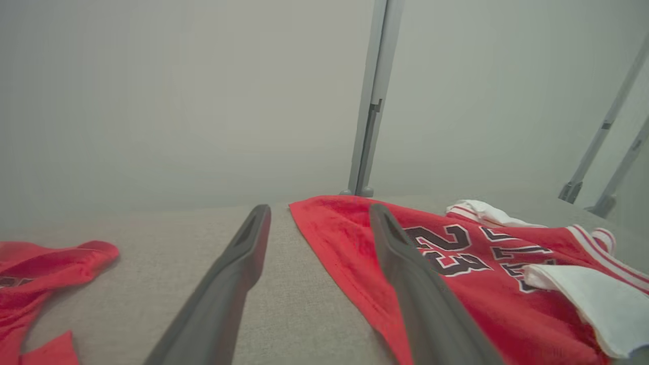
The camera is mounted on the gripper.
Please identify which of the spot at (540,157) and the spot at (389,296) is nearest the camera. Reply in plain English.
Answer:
The spot at (389,296), by the look of it.
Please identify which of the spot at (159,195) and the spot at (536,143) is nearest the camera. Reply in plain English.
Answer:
The spot at (159,195), by the look of it.
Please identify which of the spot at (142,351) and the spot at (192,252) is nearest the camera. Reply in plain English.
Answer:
The spot at (142,351), by the look of it.
